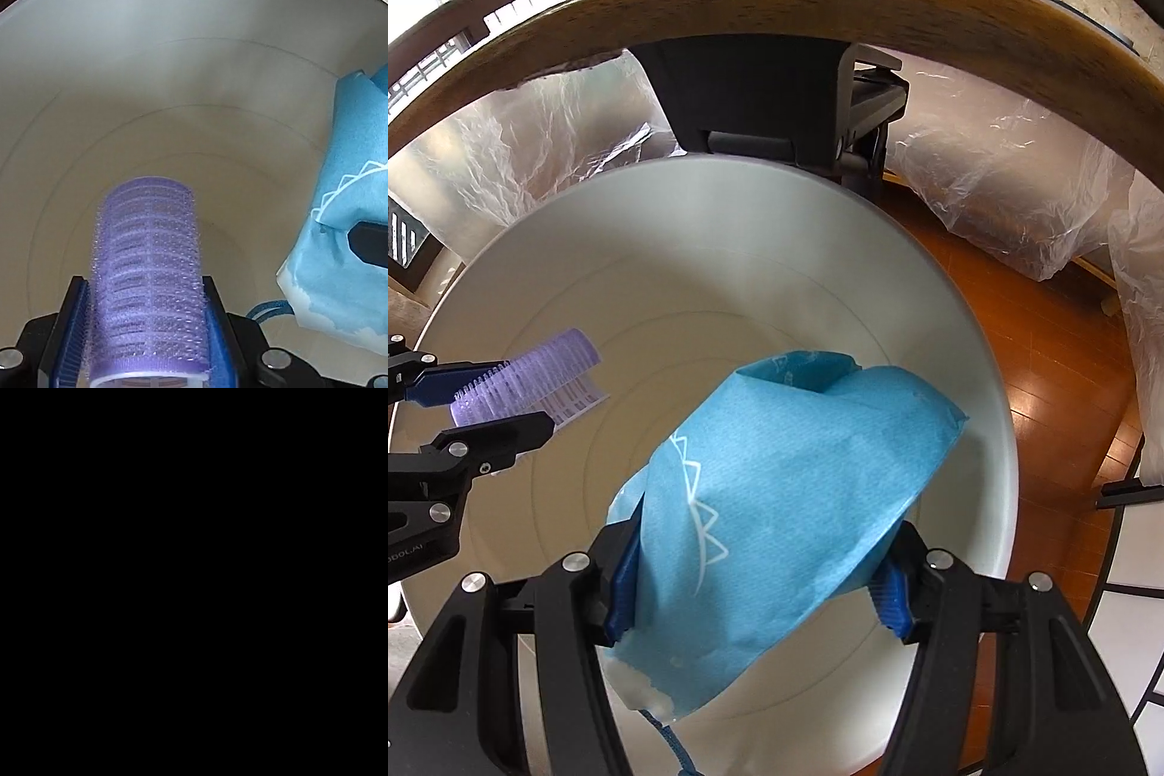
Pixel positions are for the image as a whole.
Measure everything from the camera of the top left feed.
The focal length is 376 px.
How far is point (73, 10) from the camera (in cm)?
13.9
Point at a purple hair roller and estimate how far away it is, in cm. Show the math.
Pixel: (146, 279)
Edge pixels: (90, 291), (203, 291)
Apparent size = 203 - 90 = 113 px
Actual size ~ 3.4 cm
Depth = focal length * actual size / apparent size = 376 * 3.4 / 113 = 11.3 cm
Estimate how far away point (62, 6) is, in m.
0.135
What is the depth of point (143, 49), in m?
0.168
